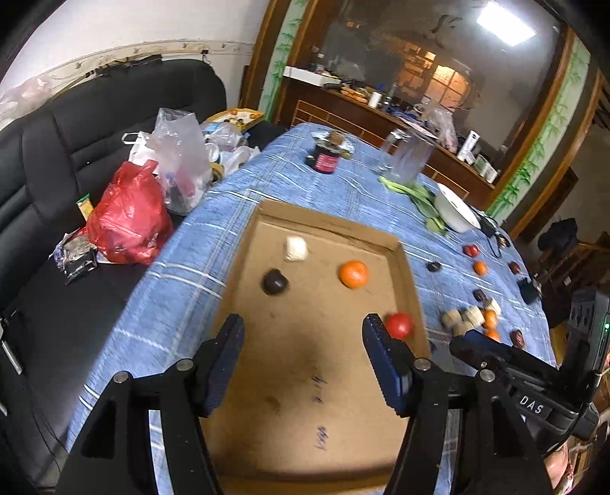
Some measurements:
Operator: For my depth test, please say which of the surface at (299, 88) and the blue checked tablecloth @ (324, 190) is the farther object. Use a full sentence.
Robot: When the surface at (299, 88) and the blue checked tablecloth @ (324, 190) are compared by camera distance, the farther is the surface at (299, 88).
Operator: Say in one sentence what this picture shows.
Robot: A black gripper is held over an open cardboard box with a few small items in it, on a cloth-covered table beside a black sofa.
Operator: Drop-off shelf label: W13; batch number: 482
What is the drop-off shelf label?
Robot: The drop-off shelf label is W13.
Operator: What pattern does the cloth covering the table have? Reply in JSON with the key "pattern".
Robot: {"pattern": "checked"}
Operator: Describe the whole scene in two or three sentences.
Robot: A table with a blue cloth holds a shallow cardboard box, a clear pitcher, a white bowl and a scatter of small round items. A black sofa on the left has plastic bags piled on it, and a large mirror in a wooden frame stands behind the table. Black gripper fingers reach in from the bottom of the view.
